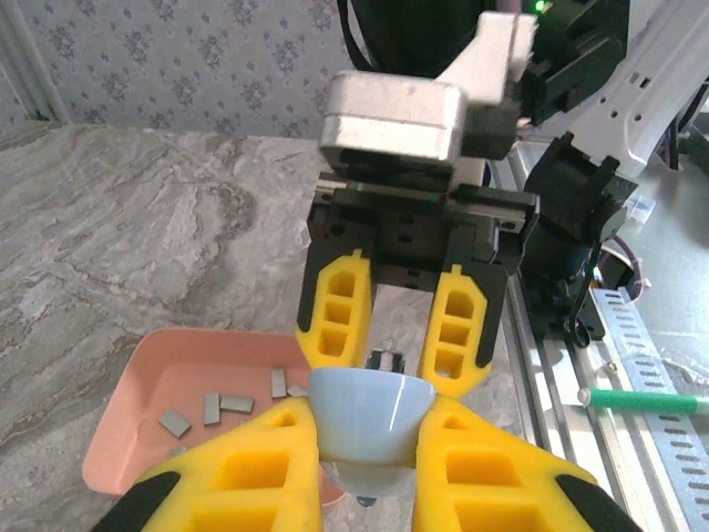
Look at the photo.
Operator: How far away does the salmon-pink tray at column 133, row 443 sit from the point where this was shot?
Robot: approx. 33.5 cm
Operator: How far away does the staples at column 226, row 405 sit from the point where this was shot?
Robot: approx. 35.8 cm
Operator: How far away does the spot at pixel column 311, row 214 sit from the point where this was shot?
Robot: approx. 20.7 cm
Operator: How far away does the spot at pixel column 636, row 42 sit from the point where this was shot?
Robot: approx. 34.4 cm
